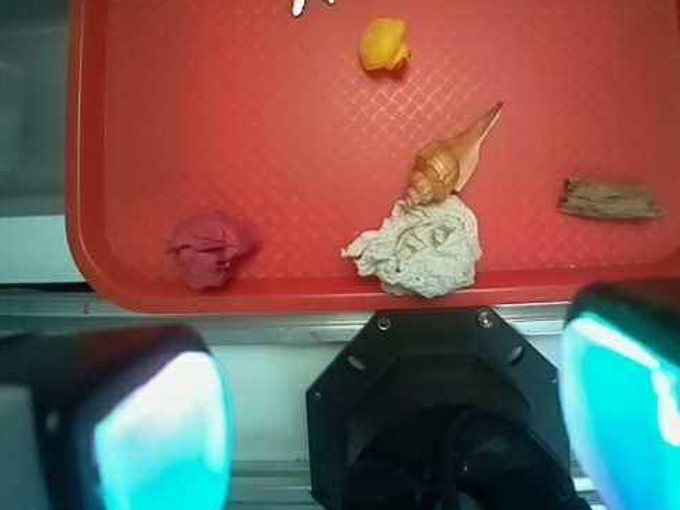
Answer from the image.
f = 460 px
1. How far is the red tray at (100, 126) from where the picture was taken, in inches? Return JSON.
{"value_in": 10.9}
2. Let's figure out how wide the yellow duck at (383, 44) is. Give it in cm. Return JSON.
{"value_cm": 2.8}
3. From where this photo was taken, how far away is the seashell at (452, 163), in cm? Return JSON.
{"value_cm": 26.5}
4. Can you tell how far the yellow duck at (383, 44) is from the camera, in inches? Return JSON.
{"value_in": 10.5}
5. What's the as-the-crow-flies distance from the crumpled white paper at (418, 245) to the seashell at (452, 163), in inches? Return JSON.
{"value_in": 2.1}
